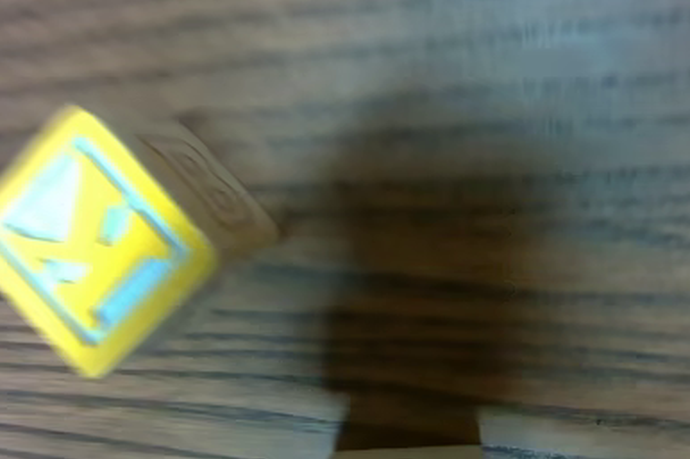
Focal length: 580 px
Q: Ignore everything else; how wide is the yellow block? Use inches. Leave out the unit.
A: 1.2
Q: Along the viewing direction, how far away is the yellow block? Use inches. Leave out the unit.
A: 3.3
